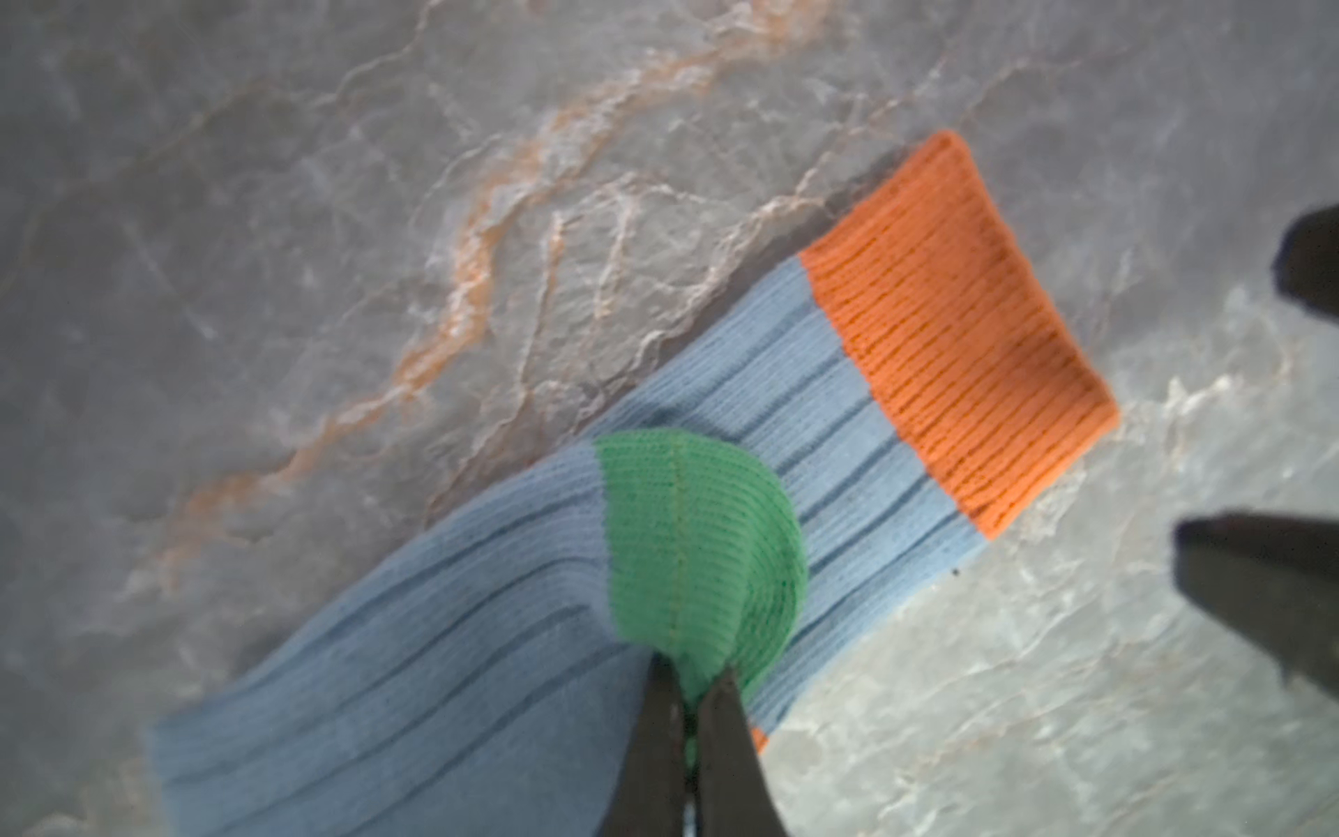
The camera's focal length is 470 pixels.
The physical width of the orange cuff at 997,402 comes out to 1.7 inches.
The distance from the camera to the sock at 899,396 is 3.9 inches.
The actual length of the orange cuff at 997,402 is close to 2.8 inches.
